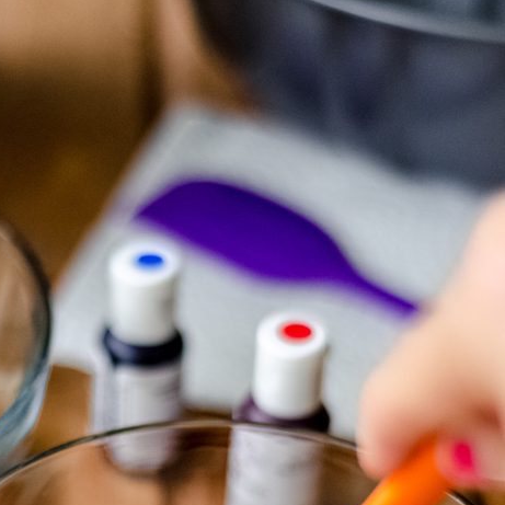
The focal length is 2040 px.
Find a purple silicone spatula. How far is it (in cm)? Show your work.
Position in the image: (260, 237)
Edge pixels: (159, 195), (416, 307)
Size in the image = sqrt((416 - 159)**2 + (307 - 195)**2) = 280 px
True size ~ 10.2 cm
Distance = focal length * true size / size in the image = 2040 * 10.2 / 280 = 74.3 cm
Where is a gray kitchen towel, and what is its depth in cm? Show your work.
Position in the image: (237, 299)
Edge pixels: (66, 272), (466, 234)
Size in the image = sqrt((466 - 66)**2 + (272 - 234)**2) = 402 px
True size ~ 14.6 cm
Distance = focal length * true size / size in the image = 2040 * 14.6 / 402 = 74.1 cm
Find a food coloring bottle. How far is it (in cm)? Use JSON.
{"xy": [274, 458], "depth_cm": 58.6}
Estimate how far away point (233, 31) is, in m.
0.73
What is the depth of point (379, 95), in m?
0.71
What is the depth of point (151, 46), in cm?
85.3
